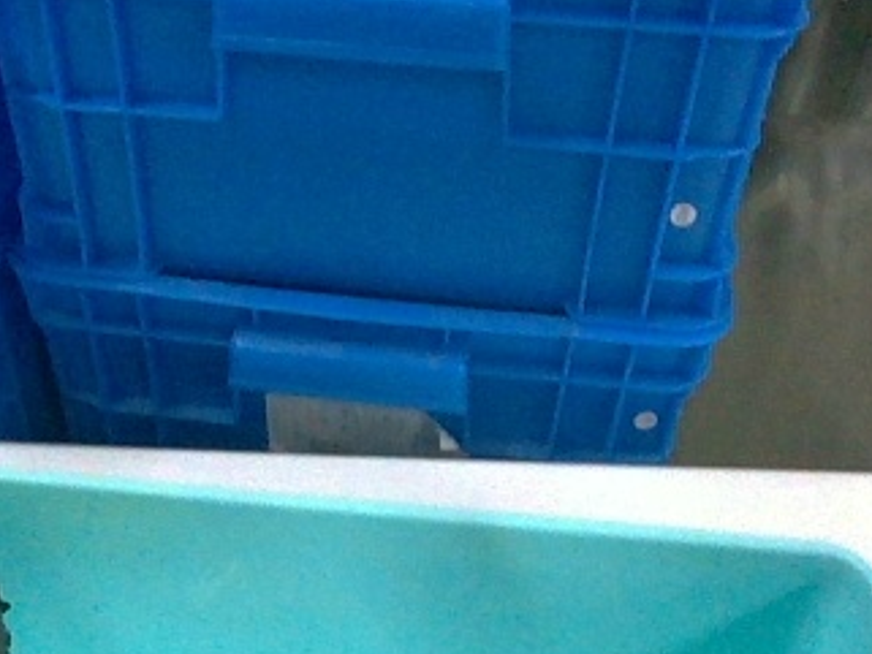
Measured at the fingertips, my distance to the blue box at (501,118) is 32.9 centimeters.
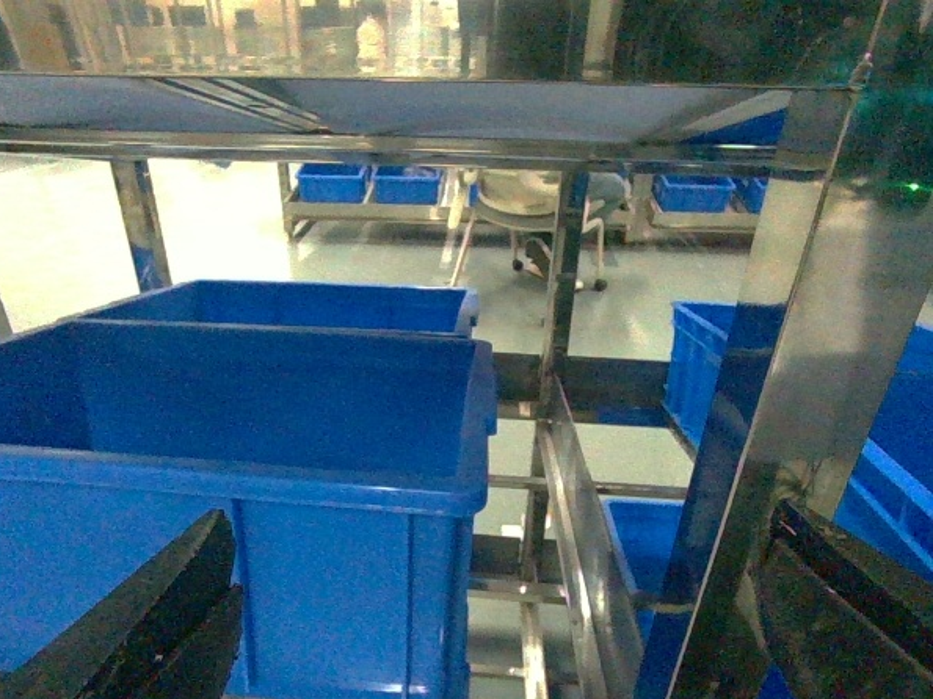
Measured at the fingertips, my distance to the large blue box at (886,510) is 38.9 centimeters.
